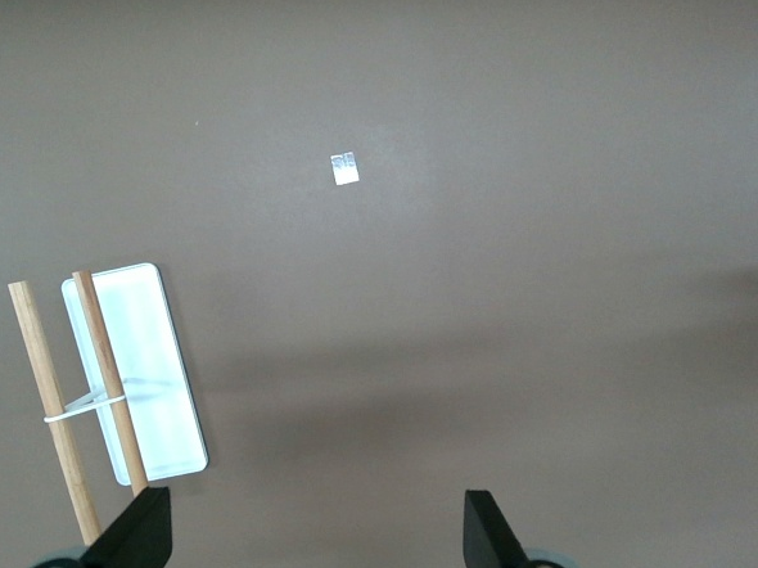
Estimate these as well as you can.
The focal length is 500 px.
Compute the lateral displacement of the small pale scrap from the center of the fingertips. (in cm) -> Approximately 0.3 cm to the right.
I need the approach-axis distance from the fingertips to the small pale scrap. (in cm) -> Roughly 37.4 cm ahead of the tips.
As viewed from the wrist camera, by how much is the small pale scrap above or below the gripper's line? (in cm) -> Offset is 17.6 cm up.
